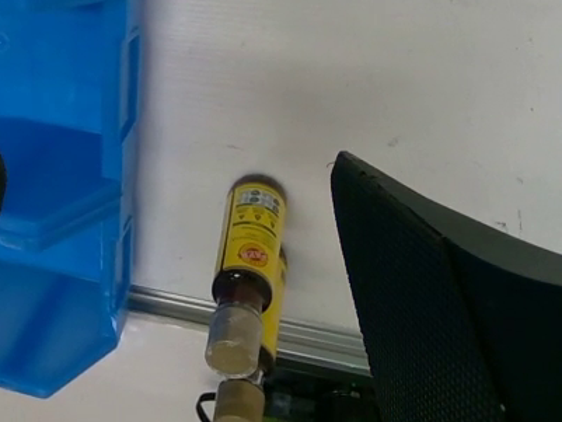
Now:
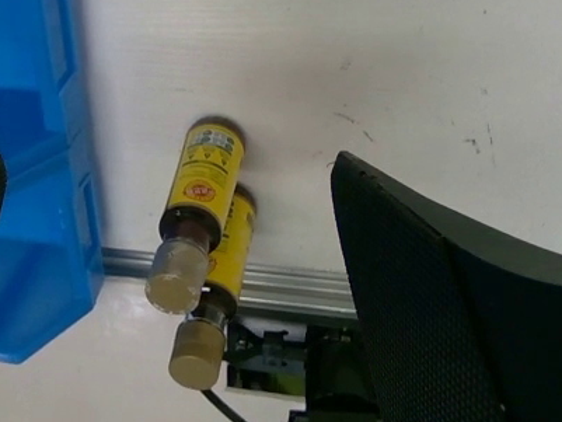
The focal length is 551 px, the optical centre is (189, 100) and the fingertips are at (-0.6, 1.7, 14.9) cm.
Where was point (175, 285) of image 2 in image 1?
[237, 352]
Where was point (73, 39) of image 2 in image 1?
[138, 92]
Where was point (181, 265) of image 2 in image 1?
[242, 332]
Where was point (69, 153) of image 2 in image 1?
[121, 200]
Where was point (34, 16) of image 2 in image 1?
[110, 70]
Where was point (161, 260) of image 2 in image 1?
[222, 325]
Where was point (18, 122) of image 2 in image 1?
[74, 165]
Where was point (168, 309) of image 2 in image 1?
[223, 371]
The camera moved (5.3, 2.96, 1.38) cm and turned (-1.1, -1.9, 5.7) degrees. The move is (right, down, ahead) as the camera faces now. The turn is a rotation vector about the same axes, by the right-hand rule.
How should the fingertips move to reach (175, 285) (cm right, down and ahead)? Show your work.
Same point in image 1: (237, 352)
Lens distortion: small
Corrected for the turn = (237, 352) rotated by (1.1, 1.9, -5.7) degrees = (279, 333)
Parallax in x = 279 - 175 = 104 px
Pixels from centre = 279 - 189 = 90 px
Depth = (focal length * move right - pixels from centre * move ahead) / parallax = (551 * 5.3 - 90 * 1.38) / 104 = (2920.3 - 124.2) / 104 = 2796.1 / 104 = 26.9 cm
Right of the camera = (x - centre x) * depth / focal length = (175 - 189) * 26.9 / 551 = -0.7 cm
Down from the camera = (y - centre y) * depth / focal length = (285 - 100) * 26.9 / 551 = 9.0 cm
Offset = (right, down, depth) - fingertips = (-0.7, 9.0, 26.9) - (-0.6, 1.7, 14.9) = (-0.1, 7.3, 12.0) cm
Between the fingers? no
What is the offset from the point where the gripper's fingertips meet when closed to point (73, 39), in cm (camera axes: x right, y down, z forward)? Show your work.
Same point in image 1: (138, 92)
Lens distortion: small
Corrected for the turn = (138, 92) rotated by (1.1, 1.9, -5.7) degrees = (155, 86)
Parallax in x = 155 - 73 = 82 px
Pixels from centre = 155 - 189 = -34 px
Depth = (focal length * move right - pixels from centre * move ahead) / parallax = (551 * 5.3 - (-34) * 1.38) / 82 = (2920.3 - (-46.92)) / 82 = 2967.22 / 82 = 36.2 cm
Right of the camera = (x - centre x) * depth / focal length = (73 - 189) * 36.2 / 551 = -7.6 cm
Down from the camera = (y - centre y) * depth / focal length = (39 - 100) * 36.2 / 551 = -4.0 cm
Offset = (right, down, depth) - fingertips = (-7.6, -4.0, 36.2) - (-0.6, 1.7, 14.9) = (-7.0, -5.7, 21.3) cm
Between the fingers? no
